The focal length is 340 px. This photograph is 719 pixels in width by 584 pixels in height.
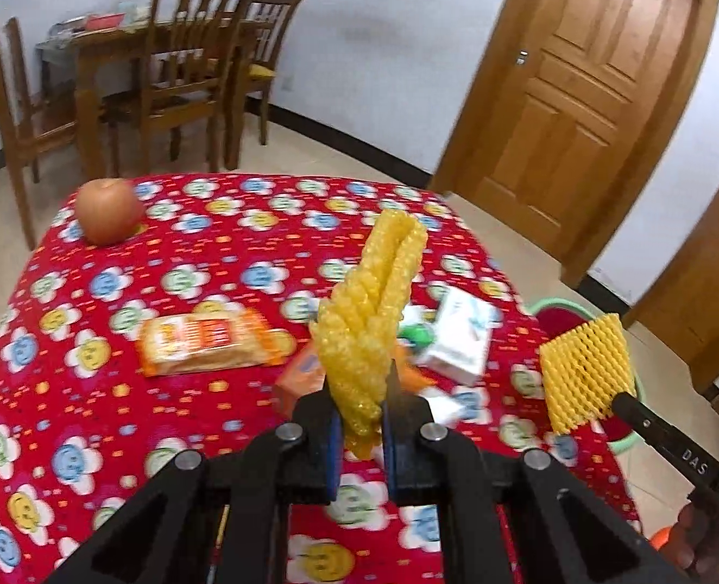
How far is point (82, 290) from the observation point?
220mm

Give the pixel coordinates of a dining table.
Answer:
(94, 54)

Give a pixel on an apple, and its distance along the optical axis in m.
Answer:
(108, 217), 0.246 m

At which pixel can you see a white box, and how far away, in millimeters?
[460, 338], 270 millimeters

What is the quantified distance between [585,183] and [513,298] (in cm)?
158.7

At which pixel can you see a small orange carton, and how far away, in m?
(300,376), 0.182 m

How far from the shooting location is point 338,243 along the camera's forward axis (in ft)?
1.152

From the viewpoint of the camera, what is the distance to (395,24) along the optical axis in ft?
4.362

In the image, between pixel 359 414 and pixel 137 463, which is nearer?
pixel 359 414

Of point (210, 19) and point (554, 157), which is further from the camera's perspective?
point (554, 157)

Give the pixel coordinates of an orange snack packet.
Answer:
[208, 338]

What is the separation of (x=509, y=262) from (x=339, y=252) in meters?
1.421

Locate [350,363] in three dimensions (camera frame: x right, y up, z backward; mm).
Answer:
(-2, -19, -86)

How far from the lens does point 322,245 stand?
34.4cm

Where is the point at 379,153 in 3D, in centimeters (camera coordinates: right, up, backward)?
(11.1, 79.0, -179.1)

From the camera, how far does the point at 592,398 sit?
0.633 ft

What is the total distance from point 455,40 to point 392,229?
1707mm

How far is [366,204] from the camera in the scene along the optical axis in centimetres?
42.7

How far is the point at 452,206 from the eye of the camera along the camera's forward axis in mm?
1783

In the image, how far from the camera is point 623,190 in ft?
3.890

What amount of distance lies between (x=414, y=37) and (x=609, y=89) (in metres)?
1.047

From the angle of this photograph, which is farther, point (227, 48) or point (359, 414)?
point (227, 48)

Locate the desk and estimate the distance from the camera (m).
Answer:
[99,412], 0.163 m
